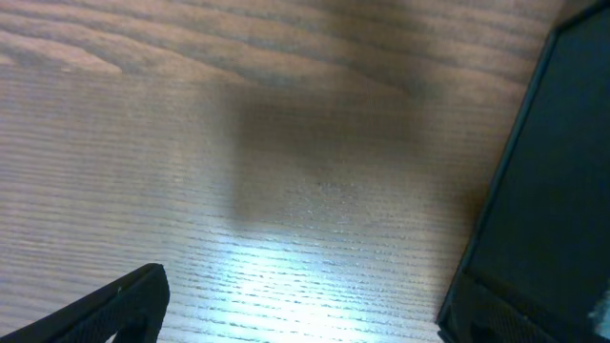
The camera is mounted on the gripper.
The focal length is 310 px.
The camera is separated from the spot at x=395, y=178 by 17.6 centimeters.
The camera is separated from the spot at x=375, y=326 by 17.6 centimeters.
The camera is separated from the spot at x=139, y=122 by 17.5 centimeters.
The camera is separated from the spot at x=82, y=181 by 17.5 centimeters.
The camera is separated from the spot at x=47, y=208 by 17.5 centimeters.
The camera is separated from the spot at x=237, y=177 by 17.5 centimeters.
